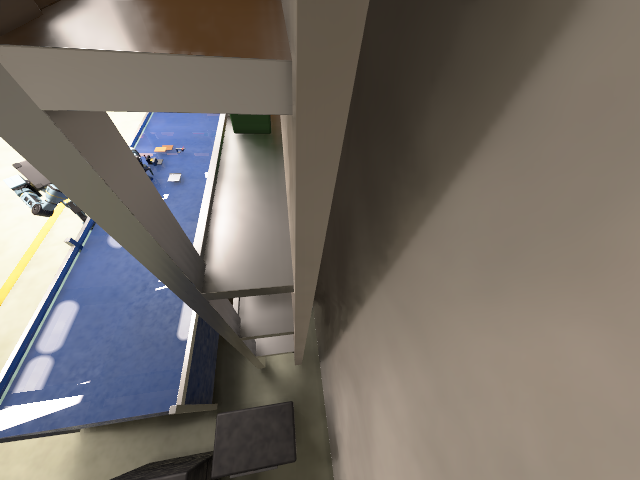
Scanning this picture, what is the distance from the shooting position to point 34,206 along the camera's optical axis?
184.8cm

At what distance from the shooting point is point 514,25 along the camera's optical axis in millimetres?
260

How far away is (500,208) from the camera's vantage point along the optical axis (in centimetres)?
29.0

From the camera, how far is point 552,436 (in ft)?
0.811

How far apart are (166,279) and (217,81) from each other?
0.528 m

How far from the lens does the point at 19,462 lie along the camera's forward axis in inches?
68.34

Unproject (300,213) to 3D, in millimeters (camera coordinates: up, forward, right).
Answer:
(45, 388, -33)

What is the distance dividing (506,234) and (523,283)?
6.0 cm

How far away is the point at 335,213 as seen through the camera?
47.30 inches

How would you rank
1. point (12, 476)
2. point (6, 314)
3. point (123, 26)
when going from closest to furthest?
1. point (123, 26)
2. point (12, 476)
3. point (6, 314)

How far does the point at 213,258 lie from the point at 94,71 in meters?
0.597

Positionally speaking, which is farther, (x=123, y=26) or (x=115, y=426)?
(x=115, y=426)

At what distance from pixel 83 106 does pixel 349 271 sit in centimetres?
89.0

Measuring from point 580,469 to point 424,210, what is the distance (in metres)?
0.361

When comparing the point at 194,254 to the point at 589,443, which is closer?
the point at 589,443

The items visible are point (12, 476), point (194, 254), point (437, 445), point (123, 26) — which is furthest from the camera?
point (12, 476)

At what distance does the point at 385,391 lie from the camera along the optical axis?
0.691 m

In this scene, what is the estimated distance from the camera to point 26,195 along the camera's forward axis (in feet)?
6.280

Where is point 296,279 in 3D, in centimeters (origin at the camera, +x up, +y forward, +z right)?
(-10.2, 59.5, -6.1)

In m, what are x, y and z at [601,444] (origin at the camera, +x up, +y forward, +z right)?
(-0.184, 0.208, 0.254)

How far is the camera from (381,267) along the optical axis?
664 millimetres

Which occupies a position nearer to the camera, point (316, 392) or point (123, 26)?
point (123, 26)

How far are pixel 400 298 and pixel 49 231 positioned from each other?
4.249 m
